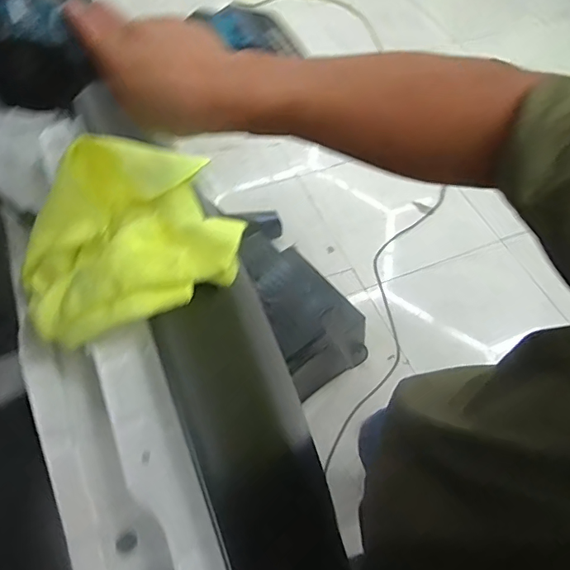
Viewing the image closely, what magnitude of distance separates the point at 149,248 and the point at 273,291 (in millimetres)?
838

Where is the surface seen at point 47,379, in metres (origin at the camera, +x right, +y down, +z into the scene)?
(-0.230, 0.092, 0.465)

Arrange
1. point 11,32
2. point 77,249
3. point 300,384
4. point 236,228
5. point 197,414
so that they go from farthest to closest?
point 300,384
point 236,228
point 77,249
point 197,414
point 11,32

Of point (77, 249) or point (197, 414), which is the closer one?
point (197, 414)

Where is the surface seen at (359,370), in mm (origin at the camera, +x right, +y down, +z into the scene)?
(247, 283, 1585)

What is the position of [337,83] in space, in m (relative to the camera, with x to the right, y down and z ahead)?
(0.036, -0.140, 0.331)

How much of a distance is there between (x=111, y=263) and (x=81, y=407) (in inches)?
6.26

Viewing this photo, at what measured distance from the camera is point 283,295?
1232 millimetres

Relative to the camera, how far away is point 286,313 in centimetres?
122.1

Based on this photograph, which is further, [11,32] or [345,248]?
[345,248]

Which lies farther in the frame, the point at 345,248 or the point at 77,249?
the point at 345,248

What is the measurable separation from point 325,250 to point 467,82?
4.990 feet

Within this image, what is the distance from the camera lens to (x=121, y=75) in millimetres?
350

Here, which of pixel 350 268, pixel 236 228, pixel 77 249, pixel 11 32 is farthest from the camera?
pixel 350 268

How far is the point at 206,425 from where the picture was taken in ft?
1.278

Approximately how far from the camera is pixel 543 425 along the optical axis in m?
0.238

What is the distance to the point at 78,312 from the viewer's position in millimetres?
408

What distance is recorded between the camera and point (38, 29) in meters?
0.322

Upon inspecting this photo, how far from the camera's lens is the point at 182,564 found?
1.168 ft

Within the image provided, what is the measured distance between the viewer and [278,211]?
181.6 cm

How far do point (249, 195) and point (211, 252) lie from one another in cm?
137.6

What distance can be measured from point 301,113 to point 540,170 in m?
0.164

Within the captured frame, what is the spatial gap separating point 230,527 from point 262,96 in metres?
0.313
